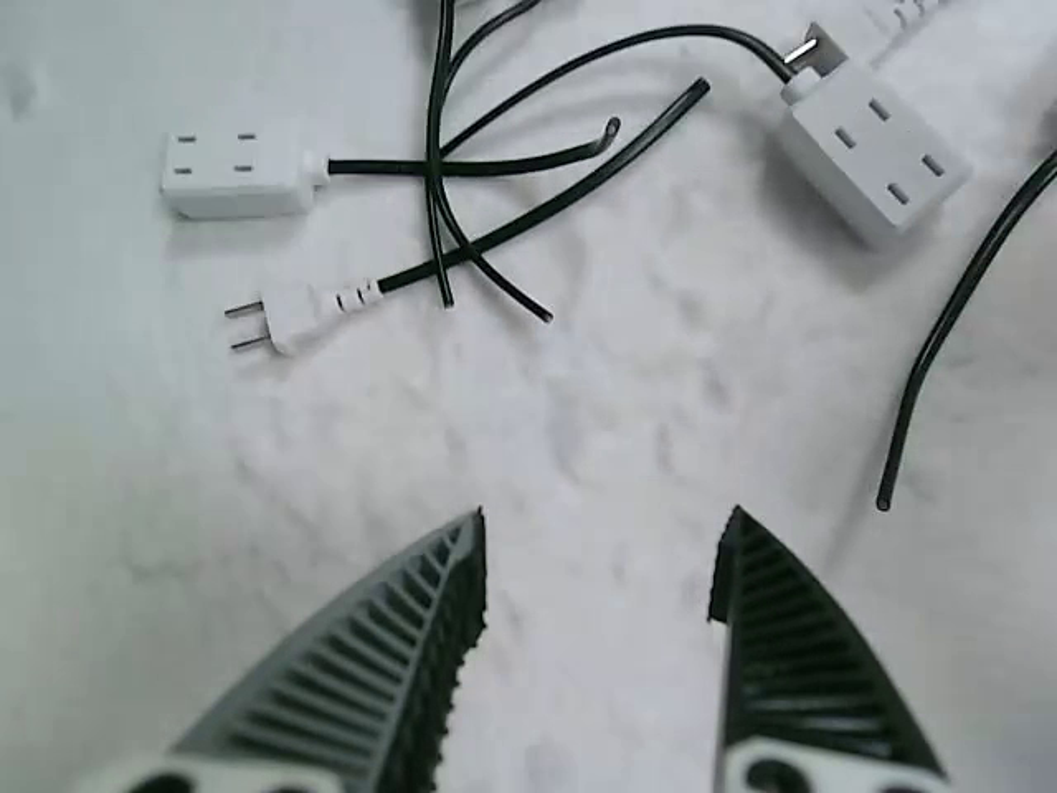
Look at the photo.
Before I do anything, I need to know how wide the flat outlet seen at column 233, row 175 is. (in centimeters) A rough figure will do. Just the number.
3
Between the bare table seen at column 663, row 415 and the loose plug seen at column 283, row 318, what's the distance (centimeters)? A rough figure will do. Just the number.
13
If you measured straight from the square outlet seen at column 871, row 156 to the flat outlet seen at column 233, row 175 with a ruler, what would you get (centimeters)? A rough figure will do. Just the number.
20
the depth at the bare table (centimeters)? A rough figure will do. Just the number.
23
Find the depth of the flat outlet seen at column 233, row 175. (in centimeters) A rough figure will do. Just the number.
25
